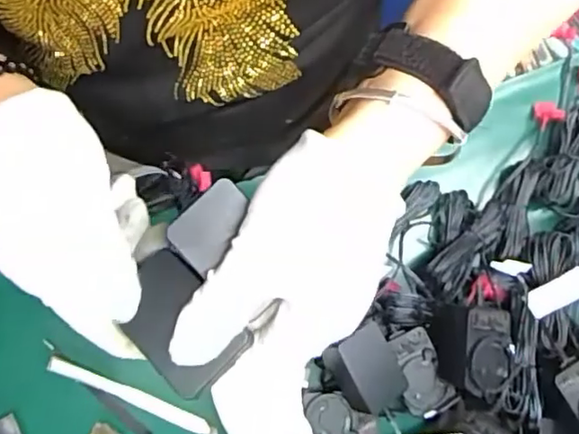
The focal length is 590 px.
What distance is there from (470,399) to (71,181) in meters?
0.35

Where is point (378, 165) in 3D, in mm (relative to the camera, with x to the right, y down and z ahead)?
(38, -23, 265)

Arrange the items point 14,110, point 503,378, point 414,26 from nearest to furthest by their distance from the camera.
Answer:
point 14,110, point 414,26, point 503,378

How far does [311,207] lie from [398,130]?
5.1cm

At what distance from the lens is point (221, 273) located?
25.1 cm

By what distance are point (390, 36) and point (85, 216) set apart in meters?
0.16

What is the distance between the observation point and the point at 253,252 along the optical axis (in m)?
0.25

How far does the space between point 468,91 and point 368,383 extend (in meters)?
0.27

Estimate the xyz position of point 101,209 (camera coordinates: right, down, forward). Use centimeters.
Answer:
(-8.4, -0.3, 25.8)

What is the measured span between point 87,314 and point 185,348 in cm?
5.1

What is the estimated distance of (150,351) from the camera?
0.847 feet

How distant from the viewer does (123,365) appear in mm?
482

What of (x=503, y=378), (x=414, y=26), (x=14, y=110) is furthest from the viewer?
(x=503, y=378)

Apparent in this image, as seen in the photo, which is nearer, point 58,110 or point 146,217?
point 58,110

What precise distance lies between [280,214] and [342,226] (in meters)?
0.03

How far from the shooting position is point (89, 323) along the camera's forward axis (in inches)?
10.54

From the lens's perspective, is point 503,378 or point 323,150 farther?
point 503,378

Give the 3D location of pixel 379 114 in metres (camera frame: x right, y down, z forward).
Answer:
(0.039, -0.045, 0.258)

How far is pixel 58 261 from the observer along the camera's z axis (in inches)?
10.04

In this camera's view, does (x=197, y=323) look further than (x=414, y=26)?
No

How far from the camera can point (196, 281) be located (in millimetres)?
268

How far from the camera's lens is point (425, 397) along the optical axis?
0.48 metres

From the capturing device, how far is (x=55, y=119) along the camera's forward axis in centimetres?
25.6
